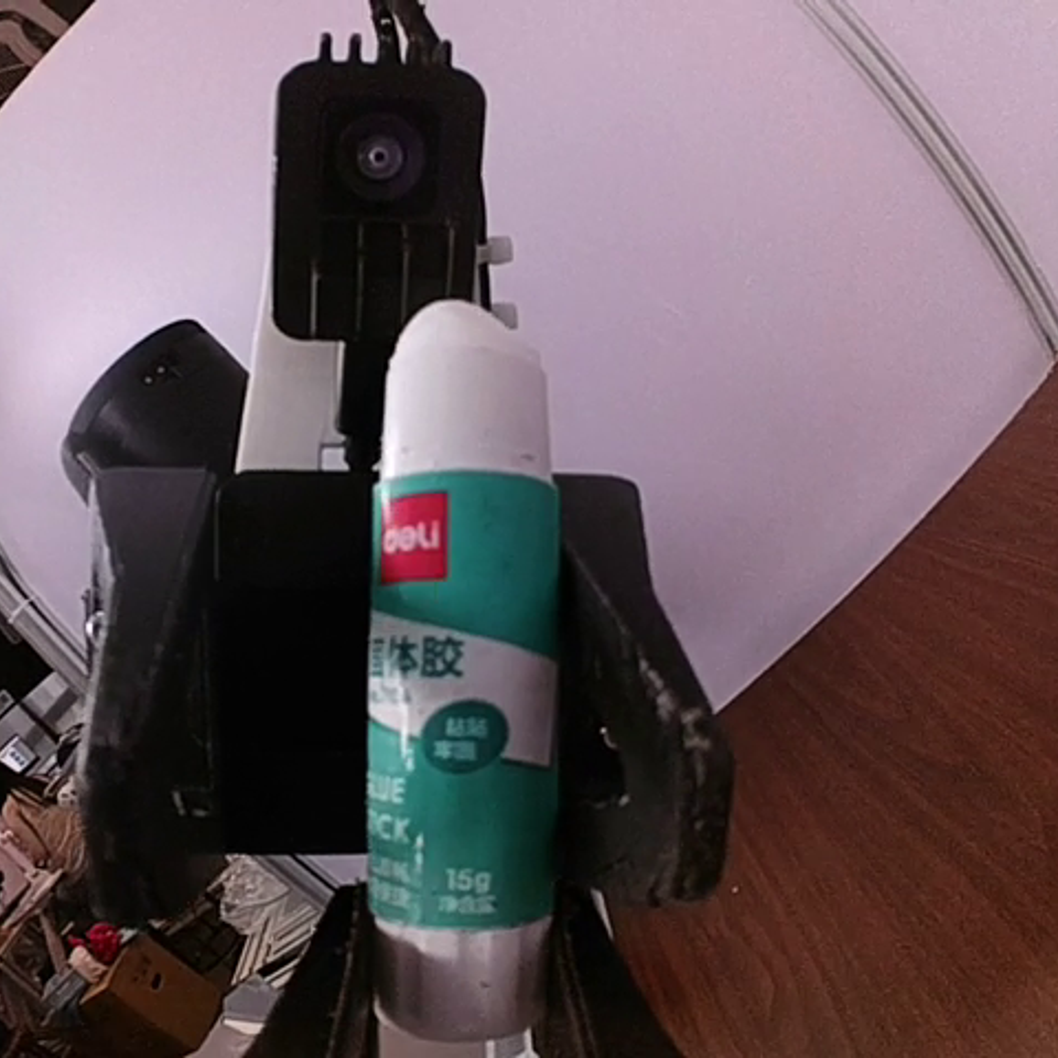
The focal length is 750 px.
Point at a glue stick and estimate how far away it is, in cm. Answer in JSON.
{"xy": [461, 781], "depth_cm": 8.1}
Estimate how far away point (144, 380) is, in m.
0.20
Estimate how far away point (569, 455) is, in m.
0.66
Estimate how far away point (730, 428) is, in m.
0.65
